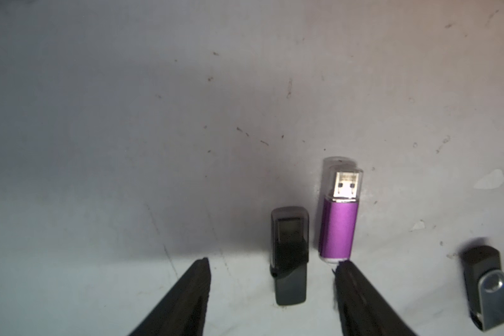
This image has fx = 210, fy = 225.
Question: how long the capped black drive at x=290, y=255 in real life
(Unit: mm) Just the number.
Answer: 55

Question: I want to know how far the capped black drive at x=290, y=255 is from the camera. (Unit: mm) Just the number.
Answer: 109

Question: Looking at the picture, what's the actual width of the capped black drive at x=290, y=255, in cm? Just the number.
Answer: 2

